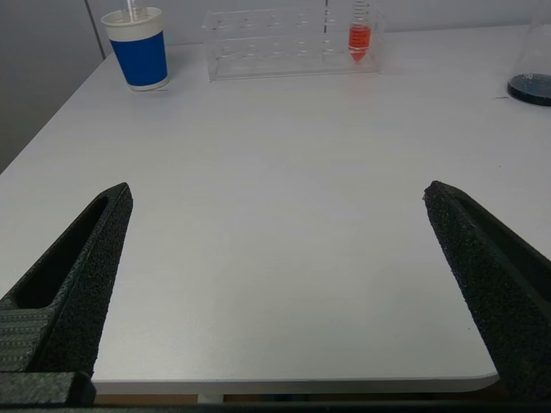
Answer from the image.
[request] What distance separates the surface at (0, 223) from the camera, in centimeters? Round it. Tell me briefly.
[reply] Around 31cm.
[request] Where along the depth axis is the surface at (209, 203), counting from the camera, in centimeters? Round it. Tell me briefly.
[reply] Somewhere near 32cm.
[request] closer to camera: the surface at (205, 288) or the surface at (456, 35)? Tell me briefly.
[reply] The nearer one is the surface at (205, 288).
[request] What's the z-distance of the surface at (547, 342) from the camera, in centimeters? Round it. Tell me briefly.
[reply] Depth: 7cm.
